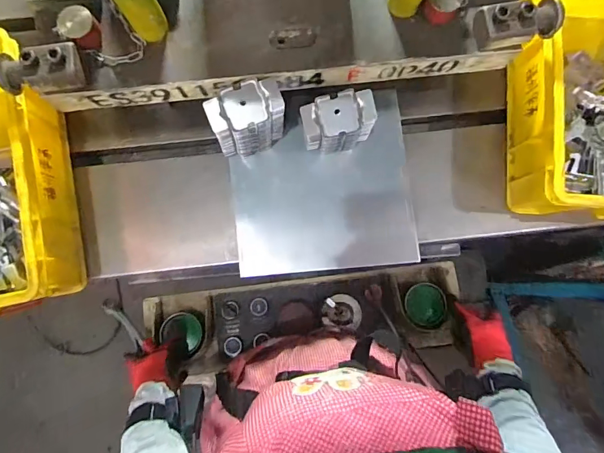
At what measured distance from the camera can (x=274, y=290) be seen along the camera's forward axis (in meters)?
0.733

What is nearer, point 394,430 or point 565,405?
point 394,430

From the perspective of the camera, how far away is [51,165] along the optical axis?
1.887 ft

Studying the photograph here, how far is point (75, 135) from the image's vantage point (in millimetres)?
618

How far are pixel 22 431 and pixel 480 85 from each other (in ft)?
6.519

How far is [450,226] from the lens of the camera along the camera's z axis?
656 mm

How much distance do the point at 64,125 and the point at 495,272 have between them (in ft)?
5.097

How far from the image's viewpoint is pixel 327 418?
30.2 cm

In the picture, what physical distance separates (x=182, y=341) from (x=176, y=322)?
0.109 ft

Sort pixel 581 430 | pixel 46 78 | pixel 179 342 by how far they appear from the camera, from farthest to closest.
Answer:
pixel 581 430
pixel 179 342
pixel 46 78

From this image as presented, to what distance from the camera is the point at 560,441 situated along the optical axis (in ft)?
4.187

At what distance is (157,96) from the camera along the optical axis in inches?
20.78

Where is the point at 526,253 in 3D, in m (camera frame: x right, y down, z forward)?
(0.847, 0.103, 1.558)

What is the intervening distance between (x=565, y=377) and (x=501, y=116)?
1.117 meters

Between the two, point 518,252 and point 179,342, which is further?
point 518,252

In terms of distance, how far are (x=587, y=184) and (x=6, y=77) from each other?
2.361 feet

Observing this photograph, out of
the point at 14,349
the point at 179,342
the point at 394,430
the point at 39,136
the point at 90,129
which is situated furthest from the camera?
the point at 14,349

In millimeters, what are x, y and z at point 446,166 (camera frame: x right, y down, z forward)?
(226, -94, 648)

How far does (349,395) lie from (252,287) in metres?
0.435

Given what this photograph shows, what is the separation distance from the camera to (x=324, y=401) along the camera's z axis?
320 millimetres

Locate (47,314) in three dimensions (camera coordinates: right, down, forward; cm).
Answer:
(-98.3, 34.1, 159.9)

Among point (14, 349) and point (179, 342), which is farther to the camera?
point (14, 349)

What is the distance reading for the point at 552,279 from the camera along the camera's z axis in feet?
4.949
